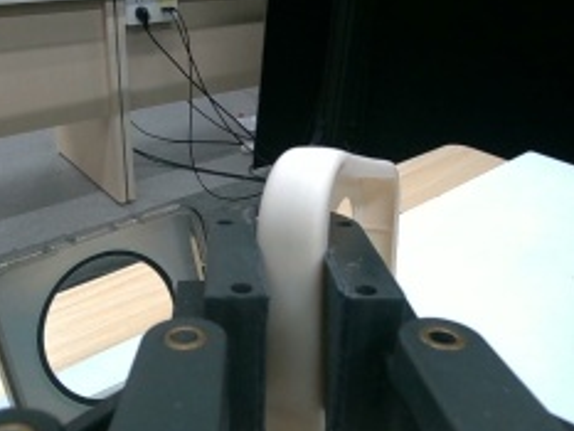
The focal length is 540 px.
Please report the distance between the lens and the point at (99, 166).
1.86 m
Say which is nearer to the lens: the point at (257, 30) or the point at (567, 392).
the point at (567, 392)
Who is nearer to the camera, the point at (415, 84) or the point at (107, 392)?
the point at (107, 392)
How much is the distance from the point at (218, 328) to the point at (415, 84)?
1.41 m
Okay, the point at (493, 92) versus the point at (218, 328): which one's closer to the camera?
the point at (218, 328)
how far is it the point at (99, 166) to the point at (107, 392)
1.68 m
